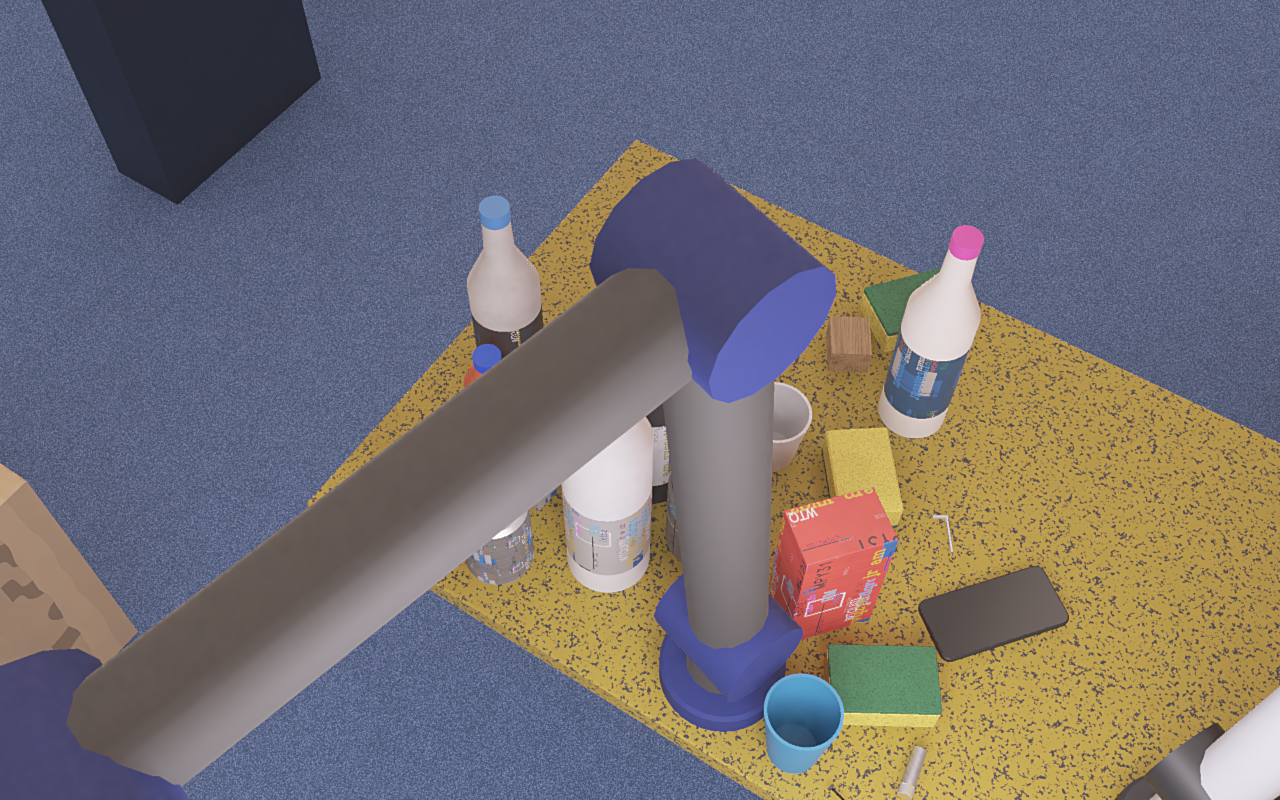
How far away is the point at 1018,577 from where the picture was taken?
1.389 meters

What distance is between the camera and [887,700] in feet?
4.195

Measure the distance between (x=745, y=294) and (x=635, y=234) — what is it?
7.5 centimetres

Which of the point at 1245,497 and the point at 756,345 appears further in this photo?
the point at 1245,497

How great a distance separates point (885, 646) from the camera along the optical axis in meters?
1.310

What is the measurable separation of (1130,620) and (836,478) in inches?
13.21

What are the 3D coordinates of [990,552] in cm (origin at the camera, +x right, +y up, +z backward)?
(37.6, -16.4, -141.4)

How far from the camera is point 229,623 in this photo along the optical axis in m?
0.656

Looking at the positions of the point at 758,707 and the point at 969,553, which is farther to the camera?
the point at 969,553

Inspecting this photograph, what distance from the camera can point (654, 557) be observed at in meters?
1.407

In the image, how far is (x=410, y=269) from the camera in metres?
2.552

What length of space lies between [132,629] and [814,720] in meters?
1.283

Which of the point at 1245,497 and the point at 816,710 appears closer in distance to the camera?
the point at 816,710

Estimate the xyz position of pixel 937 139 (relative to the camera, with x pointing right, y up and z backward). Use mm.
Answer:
(623, 546, -2762)

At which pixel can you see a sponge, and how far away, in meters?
[885,684], 1.288 meters

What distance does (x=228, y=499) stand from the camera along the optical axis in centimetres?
226.3

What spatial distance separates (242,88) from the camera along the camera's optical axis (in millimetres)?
2638

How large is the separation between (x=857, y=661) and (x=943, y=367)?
0.320 m
